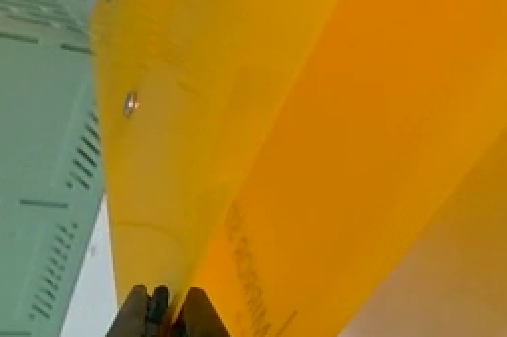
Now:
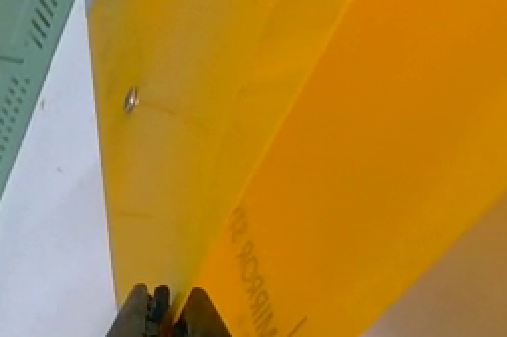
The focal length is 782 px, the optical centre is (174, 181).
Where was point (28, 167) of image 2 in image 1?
[81, 321]
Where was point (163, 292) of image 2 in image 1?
on the gripper
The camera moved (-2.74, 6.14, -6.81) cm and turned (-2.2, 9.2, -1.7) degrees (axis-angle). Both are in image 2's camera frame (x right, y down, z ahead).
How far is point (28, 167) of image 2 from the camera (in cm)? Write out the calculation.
Match in image 1: (81, 321)
Lens distortion: small
Without the rotation = (81, 321) rotated by (2.2, -9.2, 1.7) degrees = (-53, 289)
Parallax in y = 289 - 167 = 122 px
Pixels from centre = 289 - 181 = 108 px
Depth = (focal length * move down - pixels from centre * move ahead) / parallax = (782 * 6.14 - 108 * (-6.81)) / 122 = (4801.48 - (-735.48)) / 122 = 5536.96 / 122 = 45.4 cm
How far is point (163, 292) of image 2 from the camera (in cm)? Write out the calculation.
Match in image 1: it moves with the camera, so can't triangulate
Estimated depth ≈ 13.9 cm
